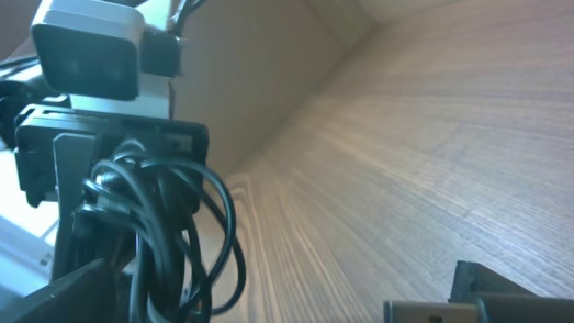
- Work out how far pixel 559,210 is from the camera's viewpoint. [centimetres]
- Approximately 27.3 cm.
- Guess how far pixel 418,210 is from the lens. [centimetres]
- Approximately 38.2 cm.
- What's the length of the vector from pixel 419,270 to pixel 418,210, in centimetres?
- Approximately 7.4 cm.
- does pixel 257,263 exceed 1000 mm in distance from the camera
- No.
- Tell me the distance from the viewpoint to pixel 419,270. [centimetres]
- Approximately 32.9 cm.
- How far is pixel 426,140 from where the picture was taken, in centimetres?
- Approximately 45.6 cm.
